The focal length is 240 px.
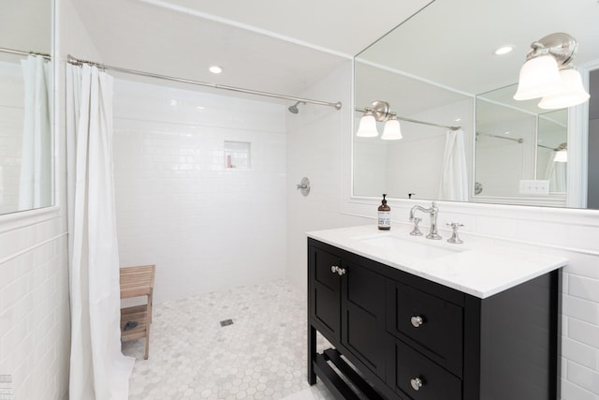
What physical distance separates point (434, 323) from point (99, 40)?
8.99 ft

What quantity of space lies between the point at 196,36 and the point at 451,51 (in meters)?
1.75

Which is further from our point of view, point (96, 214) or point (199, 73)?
point (199, 73)

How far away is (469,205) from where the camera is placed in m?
1.31

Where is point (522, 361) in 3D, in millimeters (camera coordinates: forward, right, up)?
(871, 798, -576)

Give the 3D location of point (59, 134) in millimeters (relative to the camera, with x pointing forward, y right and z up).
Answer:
(1335, -1316, 359)

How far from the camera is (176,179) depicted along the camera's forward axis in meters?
2.70

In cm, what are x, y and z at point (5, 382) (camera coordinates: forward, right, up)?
(89, -108, -67)

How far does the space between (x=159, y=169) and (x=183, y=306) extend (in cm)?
148

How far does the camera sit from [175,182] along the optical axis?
2697 mm

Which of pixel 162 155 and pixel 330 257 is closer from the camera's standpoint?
pixel 330 257

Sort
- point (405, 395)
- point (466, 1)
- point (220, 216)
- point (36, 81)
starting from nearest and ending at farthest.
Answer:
point (405, 395) → point (36, 81) → point (466, 1) → point (220, 216)

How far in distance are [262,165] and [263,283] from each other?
1528 millimetres

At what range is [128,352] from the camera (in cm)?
185

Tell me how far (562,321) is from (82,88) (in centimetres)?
265

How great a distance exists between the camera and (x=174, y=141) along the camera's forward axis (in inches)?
105

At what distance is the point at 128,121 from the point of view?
2477 millimetres

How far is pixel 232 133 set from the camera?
2.94 meters

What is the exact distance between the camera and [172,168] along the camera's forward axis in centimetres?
268

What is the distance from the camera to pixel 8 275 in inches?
35.8

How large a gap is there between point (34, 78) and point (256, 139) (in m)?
2.09

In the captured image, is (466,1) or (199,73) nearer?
(466,1)

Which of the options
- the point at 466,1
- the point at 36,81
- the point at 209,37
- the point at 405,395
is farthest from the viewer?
the point at 209,37
